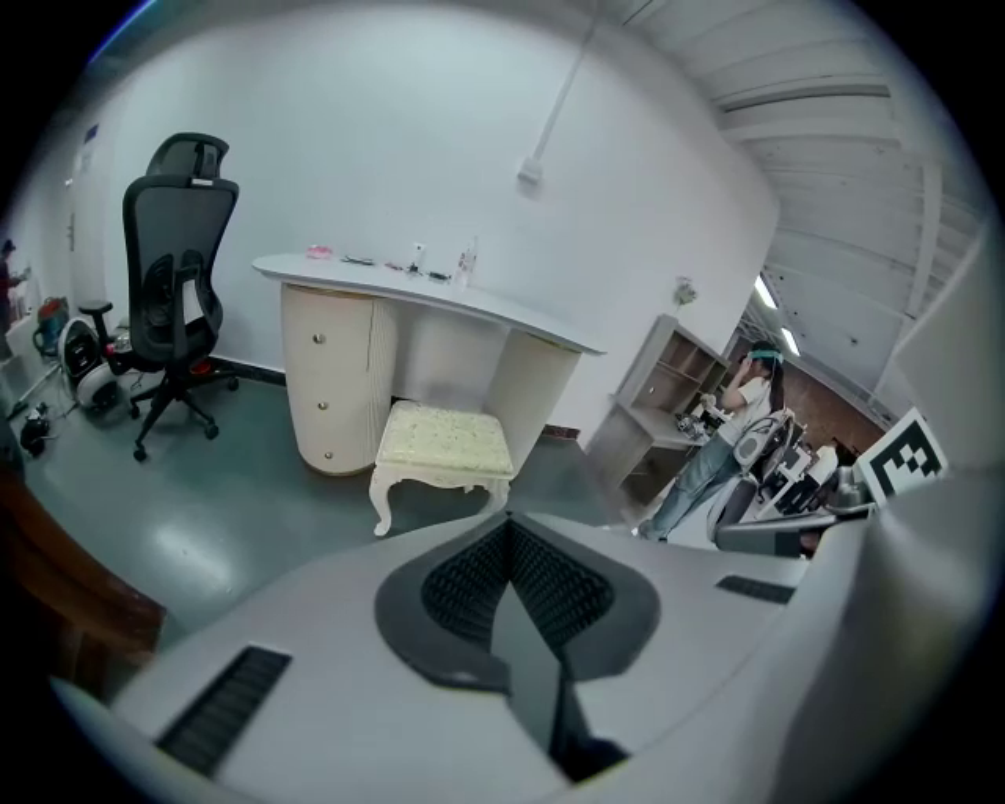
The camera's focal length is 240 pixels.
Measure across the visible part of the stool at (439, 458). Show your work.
True span ≈ 35.3 cm
Edge pixels: (373, 472), (506, 444)
Span in pixels = √((506 − 373)² + (472 − 444)²) = 136 px
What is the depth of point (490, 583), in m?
0.09
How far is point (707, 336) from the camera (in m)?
1.37
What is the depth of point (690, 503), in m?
1.19
